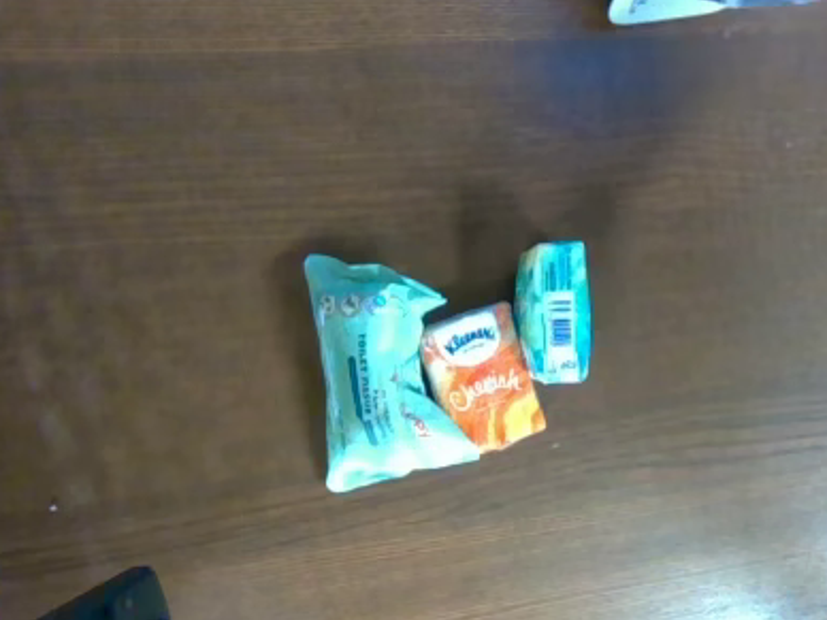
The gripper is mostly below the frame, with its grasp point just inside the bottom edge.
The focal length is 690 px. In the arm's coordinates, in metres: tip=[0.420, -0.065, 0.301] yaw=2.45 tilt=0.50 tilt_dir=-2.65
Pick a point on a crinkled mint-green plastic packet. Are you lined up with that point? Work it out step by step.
Crinkled mint-green plastic packet: at (397, 437)
Going straight down, the gripper lands at: (410, 424)
Offset right in the image ~ -0.006 m
Offset up in the image ~ -0.007 m
Image right, in the arm's axes = (cos(yaw), sin(yaw)) = (cos(2.45), sin(2.45)) = (-0.770, 0.638)
Image up, in the arm's axes = (-sin(yaw), cos(yaw)) = (-0.638, -0.770)
Move = offset right * image right + offset up * image up = -0.006 * (-0.770, 0.638) + (-0.007) * (-0.638, -0.770) = (0.009, 0.002) m
Target = tip + move = (0.420, -0.065) + (0.009, 0.002) = (0.429, -0.063) m
Length of the move = sqrt(0.009**2 + 0.002**2) = 0.009 m
Lined up (within 0.02 m)? 0.009 < 0.02, so yes
